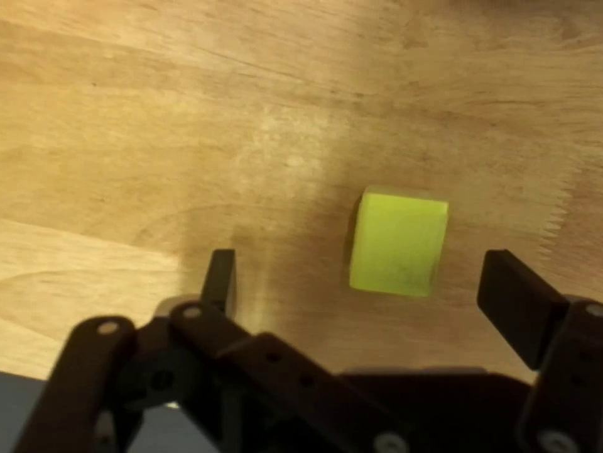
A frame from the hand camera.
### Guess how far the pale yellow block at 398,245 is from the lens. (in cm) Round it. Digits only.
16

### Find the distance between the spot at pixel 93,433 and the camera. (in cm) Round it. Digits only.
8

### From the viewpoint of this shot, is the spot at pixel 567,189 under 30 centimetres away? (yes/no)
yes

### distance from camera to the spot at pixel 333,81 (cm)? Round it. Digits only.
17

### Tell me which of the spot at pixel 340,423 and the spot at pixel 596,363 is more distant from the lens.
spot at pixel 596,363

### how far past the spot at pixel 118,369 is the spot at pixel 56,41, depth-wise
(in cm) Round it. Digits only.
8

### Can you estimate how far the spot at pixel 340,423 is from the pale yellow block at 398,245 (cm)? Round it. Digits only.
9

